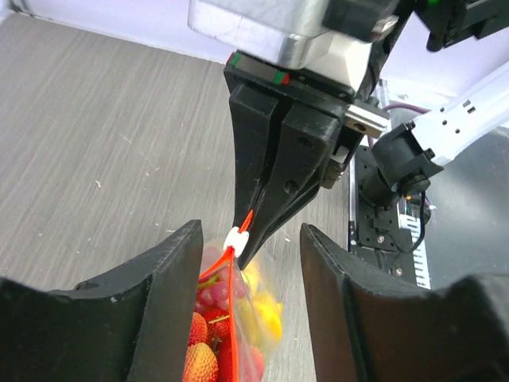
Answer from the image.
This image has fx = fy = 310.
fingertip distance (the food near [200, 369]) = 13.7 centimetres
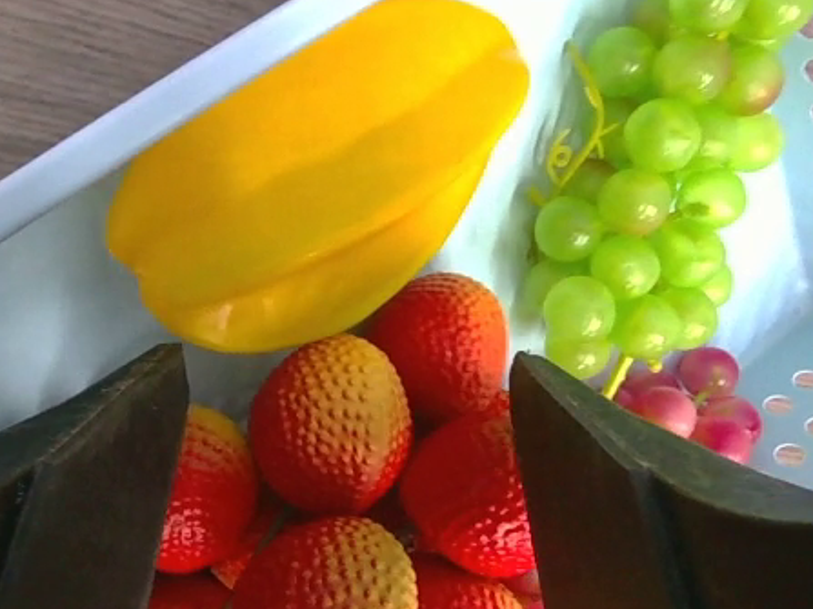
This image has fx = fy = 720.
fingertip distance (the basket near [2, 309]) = 8.1 centimetres
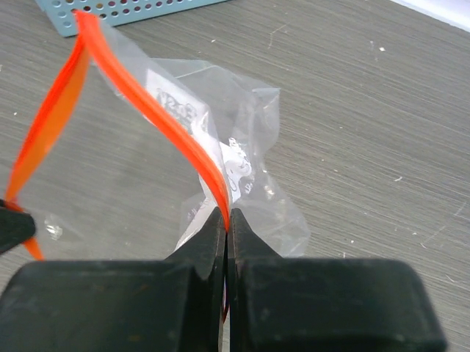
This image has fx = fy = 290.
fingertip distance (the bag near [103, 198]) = 22.6 centimetres
